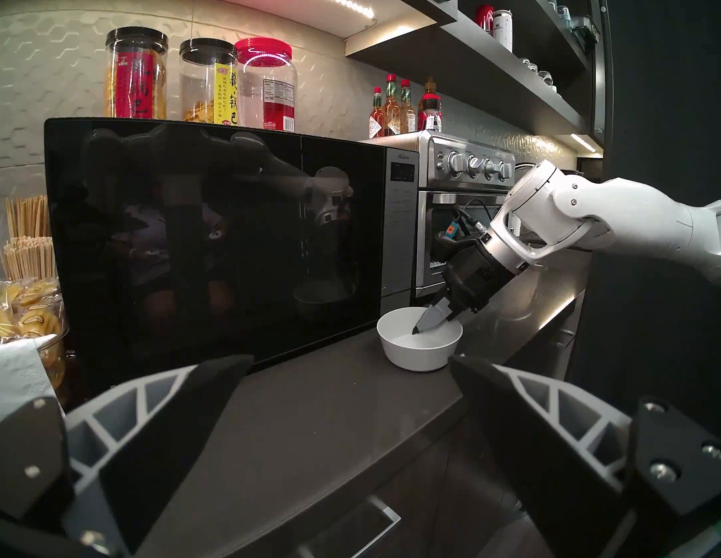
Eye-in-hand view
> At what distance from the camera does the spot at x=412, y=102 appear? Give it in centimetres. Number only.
106.5
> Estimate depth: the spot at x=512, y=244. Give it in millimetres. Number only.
398
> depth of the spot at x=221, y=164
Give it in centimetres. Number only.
33.0
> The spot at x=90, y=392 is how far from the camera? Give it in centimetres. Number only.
30.3
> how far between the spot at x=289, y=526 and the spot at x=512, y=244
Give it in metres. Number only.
0.380
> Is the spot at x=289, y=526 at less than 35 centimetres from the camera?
Yes
